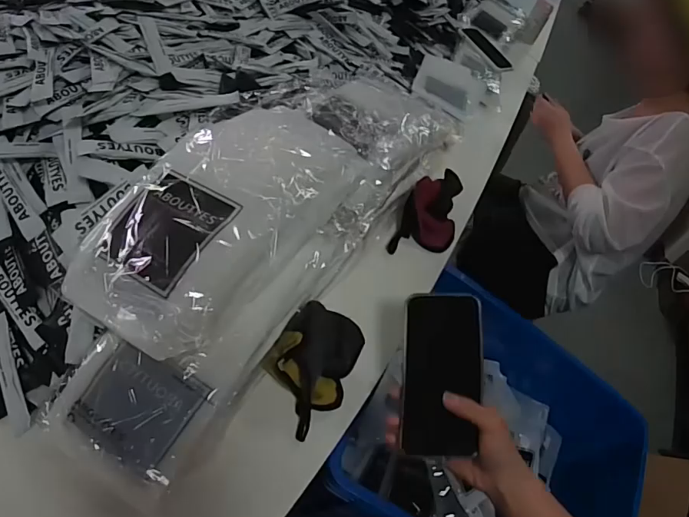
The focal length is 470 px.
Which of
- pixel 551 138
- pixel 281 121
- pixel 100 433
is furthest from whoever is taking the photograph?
pixel 551 138

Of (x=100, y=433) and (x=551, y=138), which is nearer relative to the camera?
(x=100, y=433)

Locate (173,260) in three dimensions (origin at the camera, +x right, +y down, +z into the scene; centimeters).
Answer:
(-13.1, 0.1, 34.6)

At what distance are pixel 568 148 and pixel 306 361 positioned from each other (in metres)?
0.676

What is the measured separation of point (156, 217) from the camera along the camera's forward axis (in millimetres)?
365

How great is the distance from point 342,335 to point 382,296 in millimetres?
88

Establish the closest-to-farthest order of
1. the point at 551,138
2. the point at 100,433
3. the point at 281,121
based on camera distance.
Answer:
the point at 100,433
the point at 281,121
the point at 551,138

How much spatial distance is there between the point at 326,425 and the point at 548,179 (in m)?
0.725

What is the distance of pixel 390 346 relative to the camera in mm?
531

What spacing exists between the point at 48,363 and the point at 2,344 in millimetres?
51

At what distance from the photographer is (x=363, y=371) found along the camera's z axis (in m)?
0.491

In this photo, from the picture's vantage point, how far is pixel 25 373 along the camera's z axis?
345 mm

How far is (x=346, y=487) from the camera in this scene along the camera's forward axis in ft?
1.742

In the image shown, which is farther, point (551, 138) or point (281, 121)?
point (551, 138)

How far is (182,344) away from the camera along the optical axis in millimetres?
323

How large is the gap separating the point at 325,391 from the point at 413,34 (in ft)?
2.970

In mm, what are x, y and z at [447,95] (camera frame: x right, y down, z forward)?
(206, -309, 856)

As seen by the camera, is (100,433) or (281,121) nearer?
(100,433)

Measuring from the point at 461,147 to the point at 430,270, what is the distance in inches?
12.68

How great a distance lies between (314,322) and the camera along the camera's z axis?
448 millimetres

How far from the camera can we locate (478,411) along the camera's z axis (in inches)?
15.68

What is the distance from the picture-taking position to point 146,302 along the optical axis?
0.334 m

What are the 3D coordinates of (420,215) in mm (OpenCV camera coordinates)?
(105, -59, 643)
